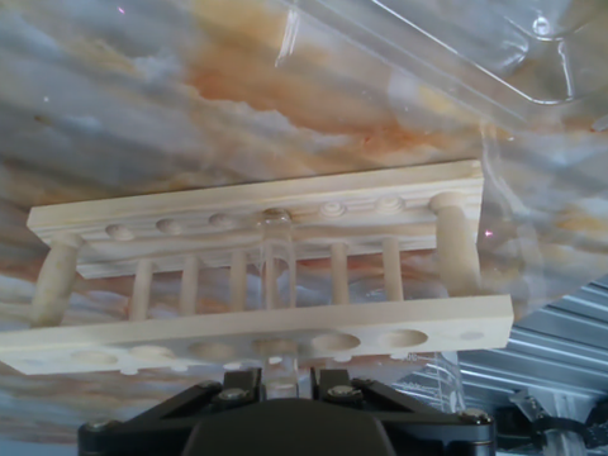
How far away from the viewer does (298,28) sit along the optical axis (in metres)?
0.213

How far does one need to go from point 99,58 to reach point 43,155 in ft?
0.243

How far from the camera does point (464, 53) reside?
224 millimetres

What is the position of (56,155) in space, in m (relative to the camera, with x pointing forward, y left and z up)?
(0.276, 0.119, 0.035)

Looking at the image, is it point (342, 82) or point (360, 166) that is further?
point (360, 166)

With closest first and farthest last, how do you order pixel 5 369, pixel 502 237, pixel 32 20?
pixel 32 20
pixel 502 237
pixel 5 369

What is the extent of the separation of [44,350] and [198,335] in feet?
0.248

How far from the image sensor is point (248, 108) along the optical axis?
0.249m

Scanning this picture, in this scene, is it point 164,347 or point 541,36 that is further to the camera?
point 164,347

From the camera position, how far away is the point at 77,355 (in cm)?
27.2

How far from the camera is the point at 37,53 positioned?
224mm

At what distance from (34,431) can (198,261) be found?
55.5 centimetres

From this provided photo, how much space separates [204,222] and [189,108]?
7.4 centimetres

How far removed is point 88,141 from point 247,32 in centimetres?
10.1

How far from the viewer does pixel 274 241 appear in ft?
0.958

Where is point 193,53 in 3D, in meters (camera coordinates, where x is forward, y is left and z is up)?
(0.224, 0.043, 0.068)

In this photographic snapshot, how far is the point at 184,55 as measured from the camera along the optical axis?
224mm

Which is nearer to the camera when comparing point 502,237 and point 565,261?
point 502,237

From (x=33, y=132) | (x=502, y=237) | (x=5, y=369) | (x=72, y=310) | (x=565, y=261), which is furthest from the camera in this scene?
(x=5, y=369)

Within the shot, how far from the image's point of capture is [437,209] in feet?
0.921

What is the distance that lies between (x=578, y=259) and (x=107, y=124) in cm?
28.7

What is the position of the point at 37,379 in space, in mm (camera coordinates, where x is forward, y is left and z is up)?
(564, 262, -149)

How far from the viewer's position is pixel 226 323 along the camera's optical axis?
0.252 m
